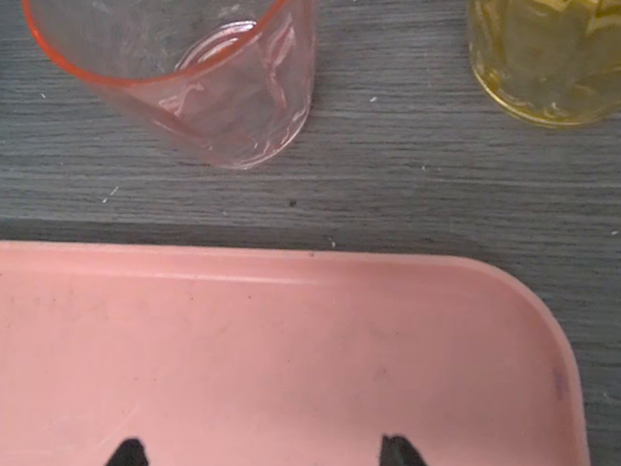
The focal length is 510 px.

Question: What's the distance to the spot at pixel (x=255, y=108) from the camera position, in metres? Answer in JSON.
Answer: {"result_m": 0.152}

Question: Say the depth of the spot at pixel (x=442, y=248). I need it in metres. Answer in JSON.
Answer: {"result_m": 0.191}

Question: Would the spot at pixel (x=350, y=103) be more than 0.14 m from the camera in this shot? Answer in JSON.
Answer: {"result": true}

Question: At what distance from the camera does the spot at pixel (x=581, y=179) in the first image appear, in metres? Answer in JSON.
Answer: {"result_m": 0.190}

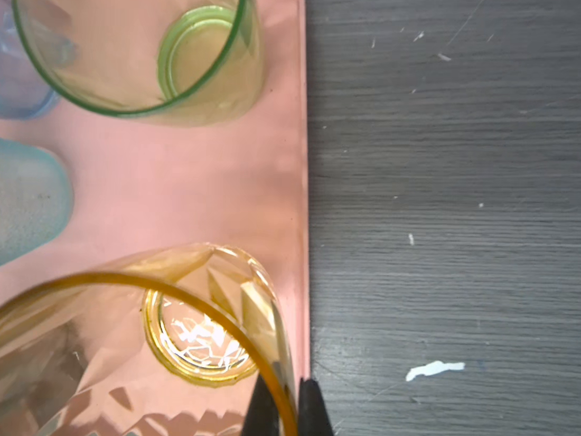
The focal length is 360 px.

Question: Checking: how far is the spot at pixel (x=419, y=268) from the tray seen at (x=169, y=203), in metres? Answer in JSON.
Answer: {"result_m": 0.152}

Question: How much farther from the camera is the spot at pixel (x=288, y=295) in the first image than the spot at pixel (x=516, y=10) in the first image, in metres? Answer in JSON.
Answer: {"result_m": 0.054}

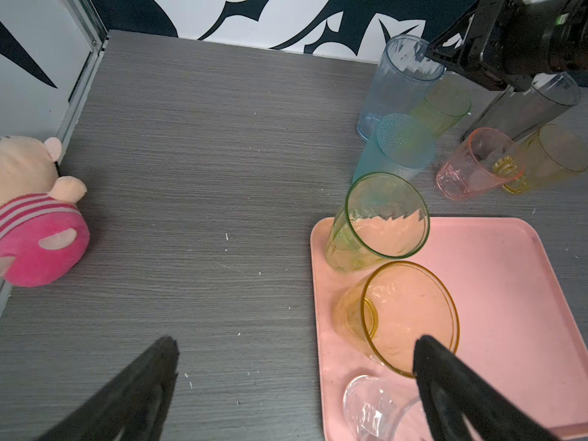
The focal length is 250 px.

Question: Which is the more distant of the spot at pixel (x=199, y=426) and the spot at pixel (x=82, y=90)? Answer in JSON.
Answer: {"result": "spot at pixel (x=82, y=90)"}

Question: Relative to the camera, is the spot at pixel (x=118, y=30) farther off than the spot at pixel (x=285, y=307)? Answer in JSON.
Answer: {"result": true}

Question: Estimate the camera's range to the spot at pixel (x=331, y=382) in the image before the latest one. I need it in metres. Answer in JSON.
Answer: {"result_m": 0.217}

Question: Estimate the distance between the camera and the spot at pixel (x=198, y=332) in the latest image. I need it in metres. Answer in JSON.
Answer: {"result_m": 0.305}

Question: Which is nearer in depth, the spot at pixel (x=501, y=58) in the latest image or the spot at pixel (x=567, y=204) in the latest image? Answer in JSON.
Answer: {"result": "spot at pixel (x=501, y=58) in the latest image"}

